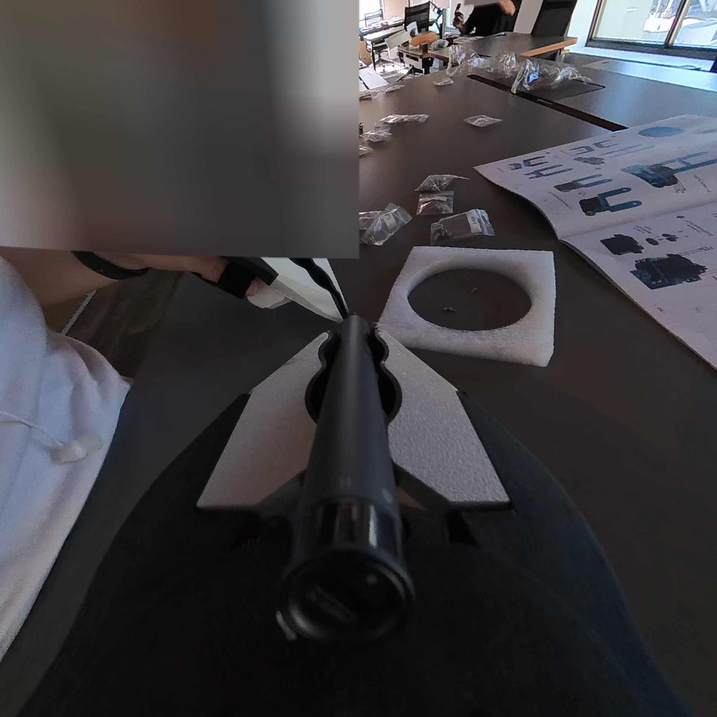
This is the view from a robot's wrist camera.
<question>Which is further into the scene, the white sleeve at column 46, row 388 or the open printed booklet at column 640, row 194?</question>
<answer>the open printed booklet</answer>
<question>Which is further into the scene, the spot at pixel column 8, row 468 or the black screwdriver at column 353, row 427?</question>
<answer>the spot at pixel column 8, row 468</answer>
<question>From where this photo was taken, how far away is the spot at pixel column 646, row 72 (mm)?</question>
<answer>approximately 1704 mm</answer>
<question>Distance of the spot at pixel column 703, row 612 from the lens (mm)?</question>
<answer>approximately 115 mm</answer>
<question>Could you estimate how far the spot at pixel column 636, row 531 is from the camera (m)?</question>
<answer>approximately 0.134 m</answer>
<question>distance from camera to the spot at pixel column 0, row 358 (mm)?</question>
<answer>approximately 170 mm</answer>
